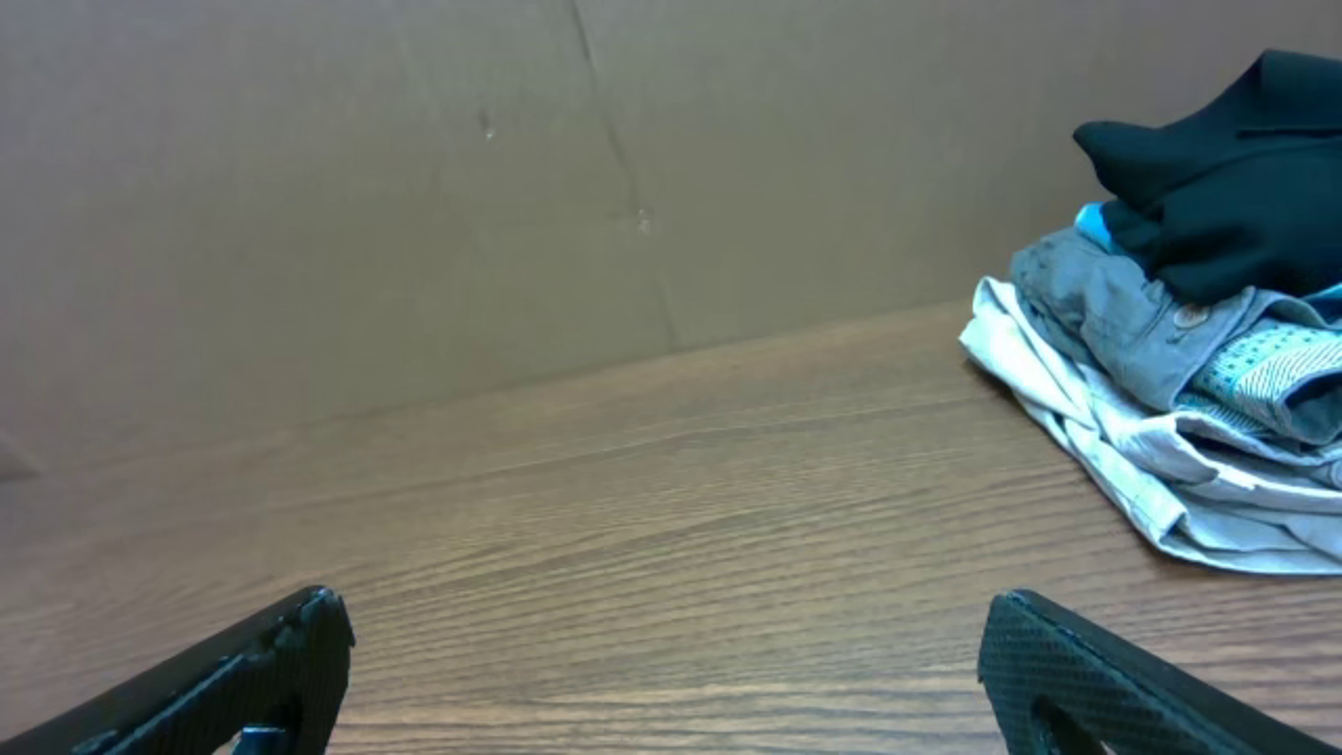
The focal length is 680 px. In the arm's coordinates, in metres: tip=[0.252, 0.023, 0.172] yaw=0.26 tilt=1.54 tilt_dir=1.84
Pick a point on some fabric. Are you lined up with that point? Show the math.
Fabric: pixel (1223, 179)
Going straight down, the gripper lands: below the image
Gap right in the image ≈ 0.278 m
Gap up in the image ≈ 0.288 m
Image right, in the arm's axes = (cos(yaw), sin(yaw)) = (cos(0.26), sin(0.26)) = (0.966, 0.257)
Image up, in the arm's axes = (-sin(yaw), cos(yaw)) = (-0.257, 0.966)
Move = gap right · image right + gap up · image up = 0.278 · (0.966, 0.257) + 0.288 · (-0.257, 0.966) = (0.195, 0.350) m
New position = tip + move = (0.252, 0.023) + (0.195, 0.350) = (0.447, 0.373) m
Distance to move = √(0.195² + 0.350²) = 0.401 m
Lined up (within 0.02 m)? 0.401 ≥ 0.02, so no
